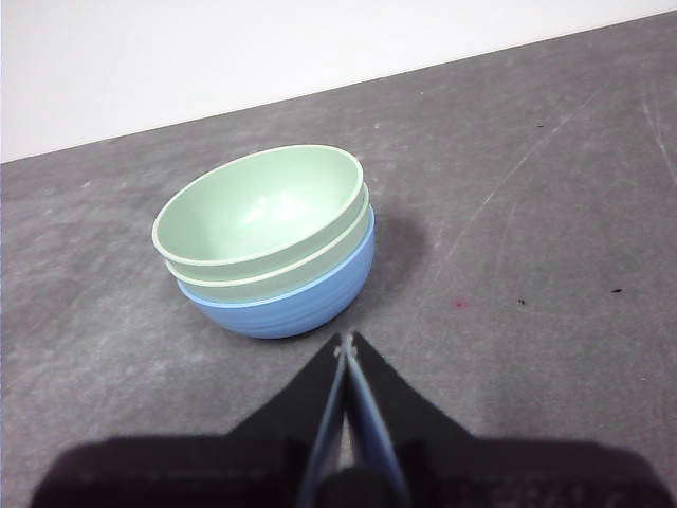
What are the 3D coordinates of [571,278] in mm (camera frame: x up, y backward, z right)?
(-16, -294, 138)

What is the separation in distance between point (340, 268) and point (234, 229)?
0.454 feet

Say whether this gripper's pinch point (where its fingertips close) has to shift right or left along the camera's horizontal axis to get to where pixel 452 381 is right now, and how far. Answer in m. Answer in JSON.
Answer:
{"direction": "right", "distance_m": 0.057}

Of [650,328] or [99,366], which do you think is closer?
[650,328]

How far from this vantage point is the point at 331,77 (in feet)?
2.433

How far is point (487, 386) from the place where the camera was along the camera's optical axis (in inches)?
9.80

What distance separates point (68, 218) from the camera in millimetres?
587

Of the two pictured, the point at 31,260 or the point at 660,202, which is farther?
the point at 31,260

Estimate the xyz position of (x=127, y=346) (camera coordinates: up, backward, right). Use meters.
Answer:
(-0.069, -0.352, -0.161)

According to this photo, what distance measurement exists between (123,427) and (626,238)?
337 mm

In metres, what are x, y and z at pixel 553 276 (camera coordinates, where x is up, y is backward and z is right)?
(-0.015, -0.300, 0.129)

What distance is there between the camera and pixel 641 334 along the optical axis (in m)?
0.250

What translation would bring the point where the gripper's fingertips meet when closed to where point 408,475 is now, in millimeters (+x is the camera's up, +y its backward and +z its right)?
(-5, 67, 9)

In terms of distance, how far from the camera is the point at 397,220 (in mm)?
398

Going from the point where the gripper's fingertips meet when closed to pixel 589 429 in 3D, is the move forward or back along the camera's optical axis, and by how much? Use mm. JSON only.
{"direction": "forward", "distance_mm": 84}

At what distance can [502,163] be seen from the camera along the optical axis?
427mm

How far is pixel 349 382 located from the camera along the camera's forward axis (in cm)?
11.3

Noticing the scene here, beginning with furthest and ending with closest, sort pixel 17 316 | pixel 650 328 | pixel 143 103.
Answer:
pixel 143 103, pixel 17 316, pixel 650 328

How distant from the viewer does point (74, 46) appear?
0.752m

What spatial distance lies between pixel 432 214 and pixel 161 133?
566mm

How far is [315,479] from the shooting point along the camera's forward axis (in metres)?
0.083

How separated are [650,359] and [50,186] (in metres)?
0.765

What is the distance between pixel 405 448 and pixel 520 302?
24.1 centimetres

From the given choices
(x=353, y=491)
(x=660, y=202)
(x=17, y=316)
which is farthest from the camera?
(x=17, y=316)

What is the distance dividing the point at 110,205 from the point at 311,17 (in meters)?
0.385

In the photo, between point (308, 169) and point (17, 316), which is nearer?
point (308, 169)

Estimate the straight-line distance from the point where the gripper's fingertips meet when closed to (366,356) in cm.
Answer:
2.1
